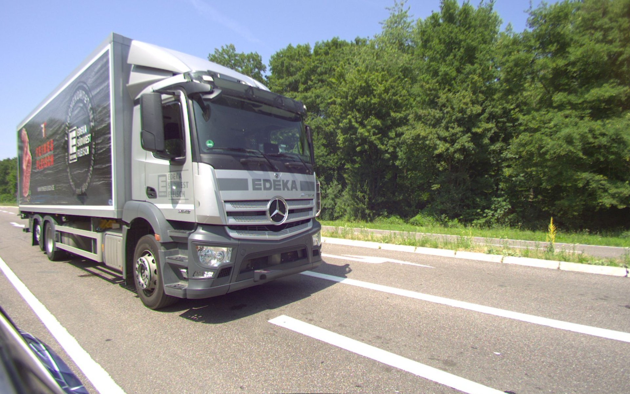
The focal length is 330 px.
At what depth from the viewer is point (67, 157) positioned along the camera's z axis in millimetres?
6410

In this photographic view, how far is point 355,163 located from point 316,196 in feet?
78.8

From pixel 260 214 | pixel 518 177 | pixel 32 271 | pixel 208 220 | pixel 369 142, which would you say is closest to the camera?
pixel 208 220

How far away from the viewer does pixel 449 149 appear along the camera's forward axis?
68.7ft

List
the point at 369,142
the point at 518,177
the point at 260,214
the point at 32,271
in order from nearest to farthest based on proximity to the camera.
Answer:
the point at 260,214
the point at 32,271
the point at 518,177
the point at 369,142

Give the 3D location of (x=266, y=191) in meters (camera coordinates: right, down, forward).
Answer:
(-0.59, -0.05, 4.44)

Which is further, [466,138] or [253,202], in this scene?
[466,138]

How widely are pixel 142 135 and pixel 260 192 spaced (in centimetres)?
182

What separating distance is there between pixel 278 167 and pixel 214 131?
81.5 inches

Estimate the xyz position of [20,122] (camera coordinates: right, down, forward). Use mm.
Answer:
(-8547, -2112, 9673)

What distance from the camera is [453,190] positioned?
886 inches

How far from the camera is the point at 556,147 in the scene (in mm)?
16595

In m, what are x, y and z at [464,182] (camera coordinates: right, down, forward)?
(11.48, -0.99, 24.30)

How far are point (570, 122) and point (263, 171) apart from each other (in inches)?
755

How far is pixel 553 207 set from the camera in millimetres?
22056

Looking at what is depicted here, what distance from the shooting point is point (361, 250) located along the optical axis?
907cm

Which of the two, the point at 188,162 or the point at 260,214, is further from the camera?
the point at 260,214

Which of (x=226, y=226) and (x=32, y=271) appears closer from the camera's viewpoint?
(x=226, y=226)

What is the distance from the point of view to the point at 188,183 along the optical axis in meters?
3.91

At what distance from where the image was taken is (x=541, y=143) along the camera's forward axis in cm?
1767

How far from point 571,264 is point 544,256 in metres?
0.57

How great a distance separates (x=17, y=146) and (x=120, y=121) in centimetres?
828

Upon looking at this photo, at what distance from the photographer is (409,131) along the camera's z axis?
2328cm
